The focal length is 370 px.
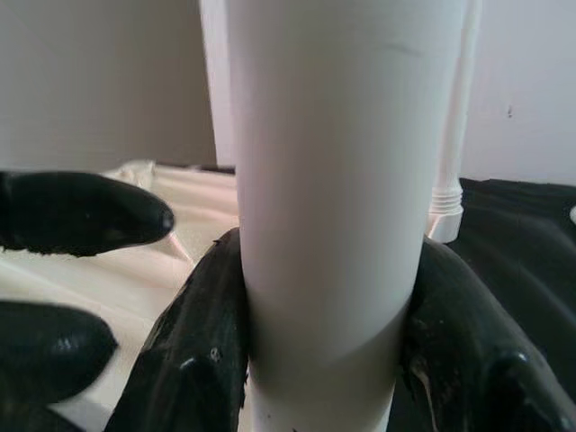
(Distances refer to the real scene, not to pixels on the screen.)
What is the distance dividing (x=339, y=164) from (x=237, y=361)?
0.04 m

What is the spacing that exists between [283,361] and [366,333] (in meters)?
0.02

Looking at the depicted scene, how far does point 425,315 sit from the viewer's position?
0.06 meters

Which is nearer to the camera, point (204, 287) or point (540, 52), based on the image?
point (204, 287)

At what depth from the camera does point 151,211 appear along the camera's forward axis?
0.13 meters

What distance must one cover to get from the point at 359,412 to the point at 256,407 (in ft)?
0.08

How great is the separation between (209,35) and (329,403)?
65.6cm

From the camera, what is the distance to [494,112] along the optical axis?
1.566 feet

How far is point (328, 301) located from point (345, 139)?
26 mm

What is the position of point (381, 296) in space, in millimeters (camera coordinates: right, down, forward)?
(16, 14, 62)

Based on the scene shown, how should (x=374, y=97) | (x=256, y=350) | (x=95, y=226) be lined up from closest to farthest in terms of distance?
(x=374, y=97) → (x=256, y=350) → (x=95, y=226)

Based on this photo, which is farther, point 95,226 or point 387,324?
point 95,226

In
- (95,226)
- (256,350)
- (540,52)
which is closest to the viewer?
(256,350)

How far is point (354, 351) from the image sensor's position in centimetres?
6.5

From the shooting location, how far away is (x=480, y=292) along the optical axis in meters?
0.06

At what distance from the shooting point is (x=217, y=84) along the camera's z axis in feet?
2.10

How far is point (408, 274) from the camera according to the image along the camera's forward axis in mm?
64

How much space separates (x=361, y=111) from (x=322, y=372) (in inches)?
1.84

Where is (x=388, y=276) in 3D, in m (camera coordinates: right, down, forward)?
(0.017, 0.011, 0.061)

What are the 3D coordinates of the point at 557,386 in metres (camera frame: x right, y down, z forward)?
(0.042, 0.028, 0.057)

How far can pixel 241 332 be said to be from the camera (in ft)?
0.22

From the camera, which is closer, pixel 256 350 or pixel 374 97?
pixel 374 97

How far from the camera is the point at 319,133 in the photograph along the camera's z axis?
54mm
